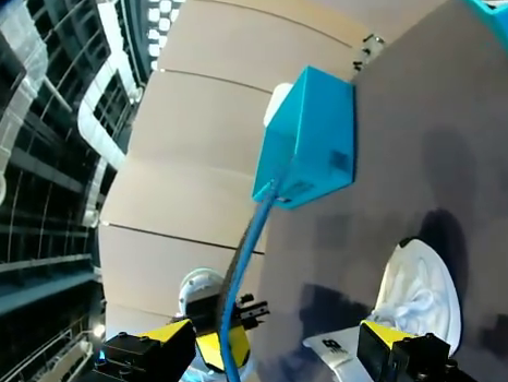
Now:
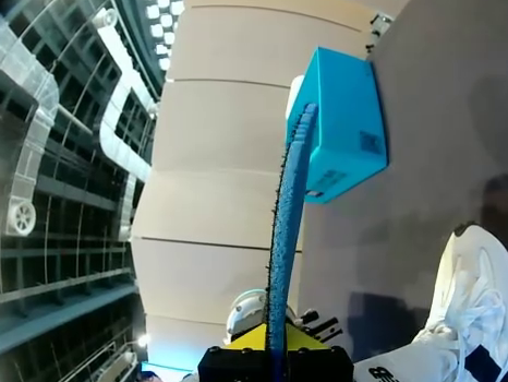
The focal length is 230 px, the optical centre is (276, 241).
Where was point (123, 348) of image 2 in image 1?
[79, 337]
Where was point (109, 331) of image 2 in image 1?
[67, 317]
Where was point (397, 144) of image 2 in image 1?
[363, 164]
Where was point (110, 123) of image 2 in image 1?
[90, 103]
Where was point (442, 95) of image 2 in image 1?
[410, 128]
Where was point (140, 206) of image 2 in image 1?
[110, 193]
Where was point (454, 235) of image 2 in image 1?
[399, 246]
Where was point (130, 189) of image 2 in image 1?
[99, 173]
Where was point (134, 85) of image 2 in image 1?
[120, 67]
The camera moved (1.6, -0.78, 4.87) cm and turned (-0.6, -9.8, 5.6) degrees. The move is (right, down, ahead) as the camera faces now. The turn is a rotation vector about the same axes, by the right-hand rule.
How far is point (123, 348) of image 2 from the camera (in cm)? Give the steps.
Match in image 1: (79, 337)
Lens distortion: too large to triangulate
Estimated depth ~ 551.3 cm
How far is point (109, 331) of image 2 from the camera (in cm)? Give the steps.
Match in image 1: (67, 317)
Lens distortion: too large to triangulate
Estimated depth ~ 508.0 cm
